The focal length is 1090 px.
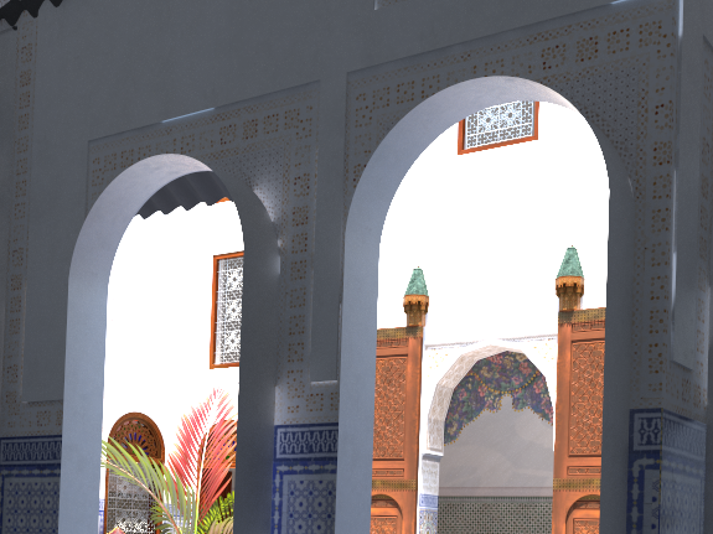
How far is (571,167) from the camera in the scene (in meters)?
7.75

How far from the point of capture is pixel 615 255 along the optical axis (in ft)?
7.50

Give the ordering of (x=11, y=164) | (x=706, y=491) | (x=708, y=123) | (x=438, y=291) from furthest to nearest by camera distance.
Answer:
(x=438, y=291) > (x=11, y=164) > (x=708, y=123) > (x=706, y=491)

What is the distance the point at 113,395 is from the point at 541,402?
3.32 meters

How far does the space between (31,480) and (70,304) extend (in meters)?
0.60

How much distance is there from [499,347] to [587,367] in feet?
2.66

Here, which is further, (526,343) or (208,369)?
(208,369)

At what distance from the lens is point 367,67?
290cm

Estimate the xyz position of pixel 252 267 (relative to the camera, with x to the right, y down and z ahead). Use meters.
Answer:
(-0.26, 0.00, 2.83)

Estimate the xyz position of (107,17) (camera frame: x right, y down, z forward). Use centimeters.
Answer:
(-75, -72, 351)

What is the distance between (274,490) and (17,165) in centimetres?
151

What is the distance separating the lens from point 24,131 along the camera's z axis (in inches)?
144

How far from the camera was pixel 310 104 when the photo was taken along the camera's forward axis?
2.99m

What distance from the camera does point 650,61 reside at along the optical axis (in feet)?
8.08

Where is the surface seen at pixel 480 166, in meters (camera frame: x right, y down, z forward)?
(0.89, -0.69, 8.17)

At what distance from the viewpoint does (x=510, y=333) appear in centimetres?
769

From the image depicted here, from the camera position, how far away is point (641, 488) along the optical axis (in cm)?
223

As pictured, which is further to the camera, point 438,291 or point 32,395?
point 438,291

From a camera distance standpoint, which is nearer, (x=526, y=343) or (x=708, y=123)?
(x=708, y=123)

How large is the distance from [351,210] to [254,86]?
62 cm

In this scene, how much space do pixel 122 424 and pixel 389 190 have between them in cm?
632

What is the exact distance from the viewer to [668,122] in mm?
2405

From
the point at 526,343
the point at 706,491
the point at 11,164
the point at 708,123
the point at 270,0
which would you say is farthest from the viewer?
the point at 526,343
